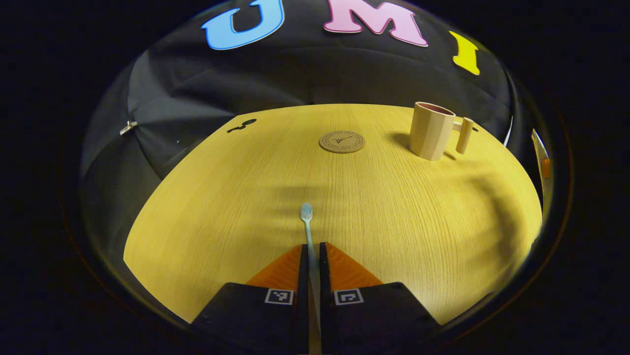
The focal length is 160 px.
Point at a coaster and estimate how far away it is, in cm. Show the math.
Pixel: (341, 141)
Edge pixels: (318, 142), (364, 142)
Size in the image = 364 - 318 = 46 px
Real size ≈ 8.9 cm
Depth = focal length × real size / size in the image = 160 × 8.9 / 46 = 31.0 cm
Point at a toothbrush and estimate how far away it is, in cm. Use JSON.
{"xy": [307, 217], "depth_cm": 17.4}
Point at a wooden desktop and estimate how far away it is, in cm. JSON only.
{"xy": [236, 197], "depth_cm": 21.5}
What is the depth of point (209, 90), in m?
0.413
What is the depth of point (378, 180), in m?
0.208
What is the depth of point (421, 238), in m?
0.133
